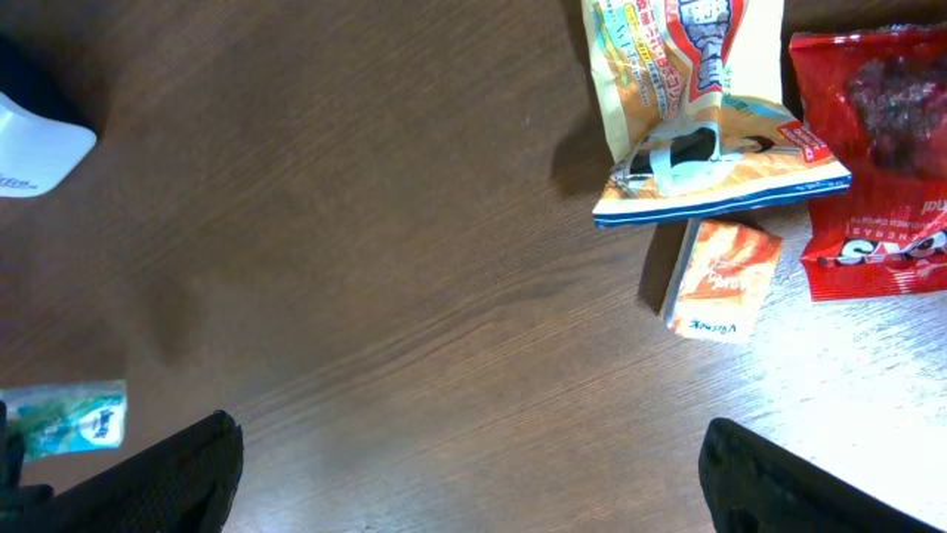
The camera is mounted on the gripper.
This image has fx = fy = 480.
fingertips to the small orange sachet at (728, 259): 10.5 inches.
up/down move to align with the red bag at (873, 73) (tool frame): Up 2.3 inches.
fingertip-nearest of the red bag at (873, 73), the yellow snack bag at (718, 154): The yellow snack bag.
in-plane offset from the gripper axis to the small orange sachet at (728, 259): Right 6.4 inches and down 2.0 inches.
